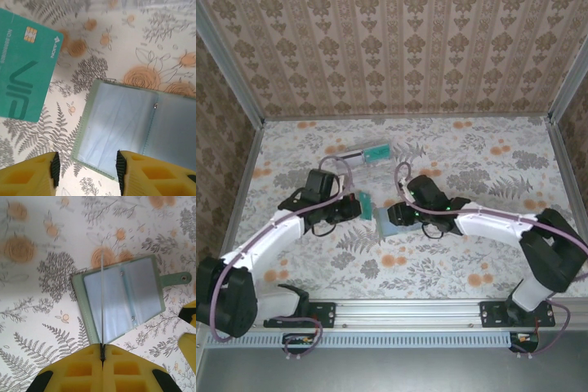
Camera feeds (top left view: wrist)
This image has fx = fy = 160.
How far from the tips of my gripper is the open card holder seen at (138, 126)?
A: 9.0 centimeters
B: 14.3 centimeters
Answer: A
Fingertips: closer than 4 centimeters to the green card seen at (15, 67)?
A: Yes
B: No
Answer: B
